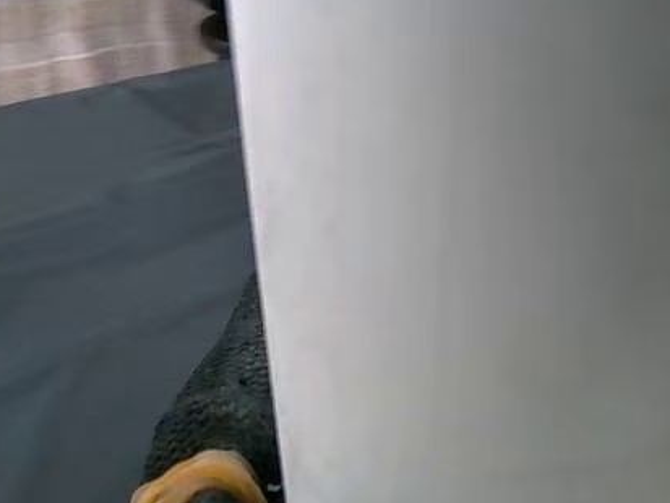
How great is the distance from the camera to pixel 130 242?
348 mm

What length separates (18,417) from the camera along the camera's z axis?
0.252 metres

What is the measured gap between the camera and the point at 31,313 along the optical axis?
30.2 cm

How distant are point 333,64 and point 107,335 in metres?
0.265

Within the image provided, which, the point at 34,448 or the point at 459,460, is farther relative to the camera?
the point at 34,448

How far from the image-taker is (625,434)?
0.171 feet

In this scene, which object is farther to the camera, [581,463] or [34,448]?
[34,448]

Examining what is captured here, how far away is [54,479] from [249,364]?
0.187 metres

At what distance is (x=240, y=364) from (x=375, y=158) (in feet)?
0.118

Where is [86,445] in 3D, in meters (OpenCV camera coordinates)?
(-0.085, 0.067, 0.241)

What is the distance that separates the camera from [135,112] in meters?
0.496

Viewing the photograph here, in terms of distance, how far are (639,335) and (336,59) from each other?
30 millimetres

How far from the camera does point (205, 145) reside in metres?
0.446

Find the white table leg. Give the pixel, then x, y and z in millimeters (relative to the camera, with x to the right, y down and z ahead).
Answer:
[560,202], at (15, -3, 43)

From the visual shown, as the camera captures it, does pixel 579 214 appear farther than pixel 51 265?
No

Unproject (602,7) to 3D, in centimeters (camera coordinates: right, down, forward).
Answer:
(1.6, -1.5, 3.7)

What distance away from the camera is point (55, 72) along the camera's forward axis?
1009 millimetres

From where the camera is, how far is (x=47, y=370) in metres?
0.272
